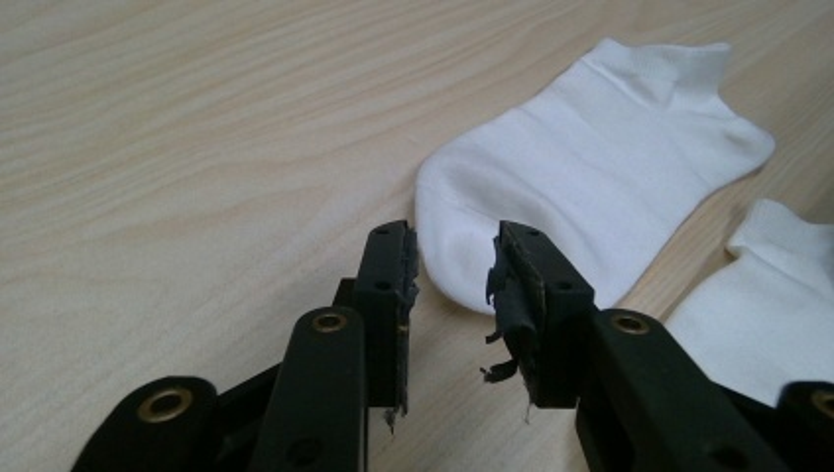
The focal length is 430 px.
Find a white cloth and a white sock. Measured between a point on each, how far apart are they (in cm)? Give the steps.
White cloth: at (752, 325), depth ~ 15.3 cm
White sock: at (595, 164), depth ~ 18.1 cm
Difference across the image ~ 7.8 cm
Depth difference = 18.1 - 15.3 = 2.8 cm
Total distance = sqrt(difference across the image**2 + depth difference**2) = sqrt(7.8**2 + 2.8**2) = 8.3 cm
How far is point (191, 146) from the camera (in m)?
0.148
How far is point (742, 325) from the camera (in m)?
0.153
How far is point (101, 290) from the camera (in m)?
0.120
